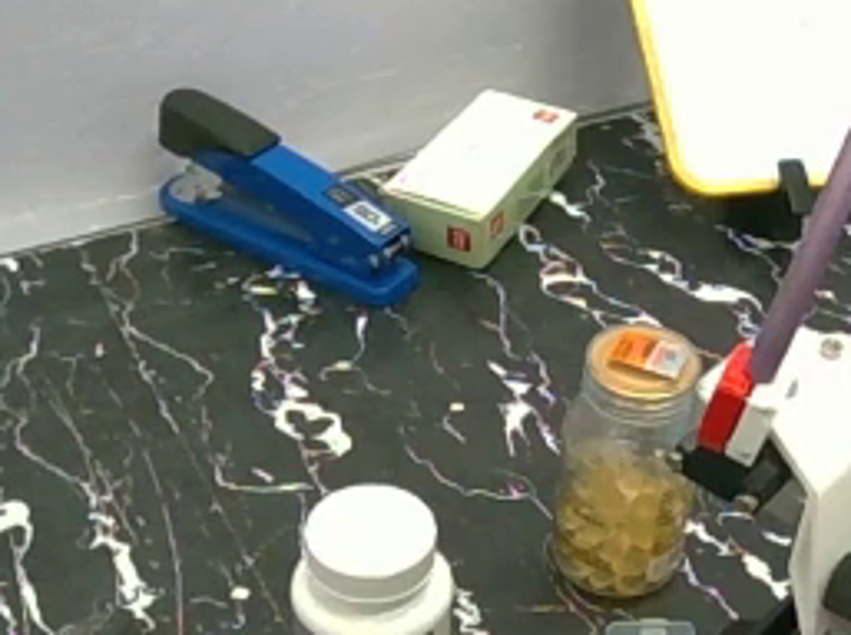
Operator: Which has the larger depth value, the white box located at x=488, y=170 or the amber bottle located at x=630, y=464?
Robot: the white box
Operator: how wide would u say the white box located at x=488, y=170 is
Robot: approximately 0.066m
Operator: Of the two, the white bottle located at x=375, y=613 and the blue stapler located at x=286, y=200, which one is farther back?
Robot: the blue stapler
